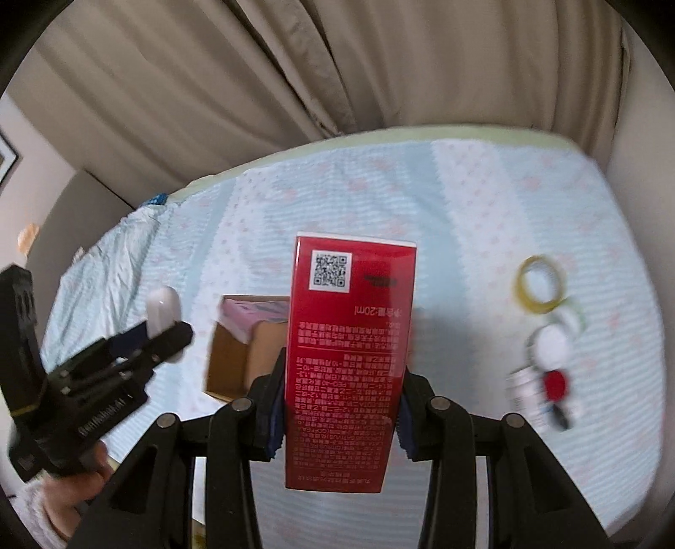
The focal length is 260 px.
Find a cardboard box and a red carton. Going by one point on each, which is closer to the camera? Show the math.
Cardboard box: at (235, 362), depth ~ 41.7 cm
Red carton: at (352, 286), depth ~ 8.5 cm
Comparison: 8.5 < 41.7
Closer: red carton
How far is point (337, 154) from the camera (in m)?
0.598
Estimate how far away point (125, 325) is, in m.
0.617
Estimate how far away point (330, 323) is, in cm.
8.5
